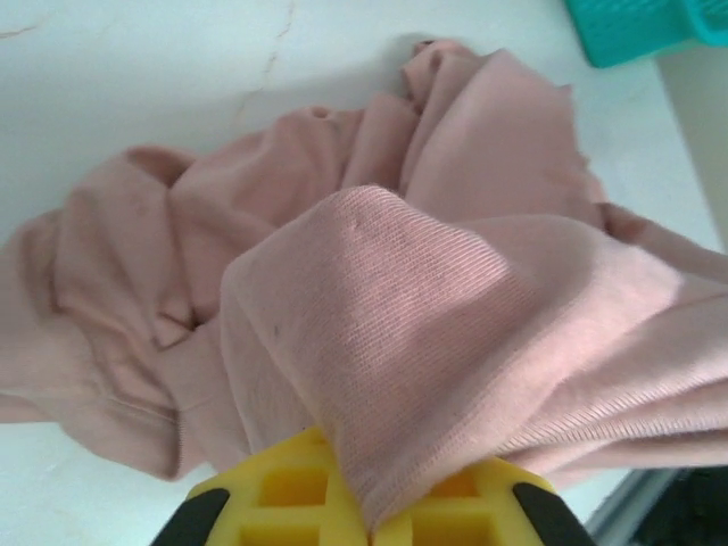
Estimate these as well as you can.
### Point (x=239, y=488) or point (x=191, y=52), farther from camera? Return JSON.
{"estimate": "point (x=191, y=52)"}

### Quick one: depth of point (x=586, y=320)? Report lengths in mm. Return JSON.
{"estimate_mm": 73}

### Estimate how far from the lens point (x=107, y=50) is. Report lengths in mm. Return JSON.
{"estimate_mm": 233}

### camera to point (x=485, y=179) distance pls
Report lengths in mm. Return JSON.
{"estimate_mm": 278}

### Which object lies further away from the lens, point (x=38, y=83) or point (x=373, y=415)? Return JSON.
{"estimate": "point (x=38, y=83)"}

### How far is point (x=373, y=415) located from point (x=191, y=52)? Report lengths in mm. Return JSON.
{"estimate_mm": 260}

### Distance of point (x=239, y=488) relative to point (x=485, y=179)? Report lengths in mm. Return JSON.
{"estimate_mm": 249}

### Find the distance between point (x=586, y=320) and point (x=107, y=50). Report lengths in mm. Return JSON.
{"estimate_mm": 266}

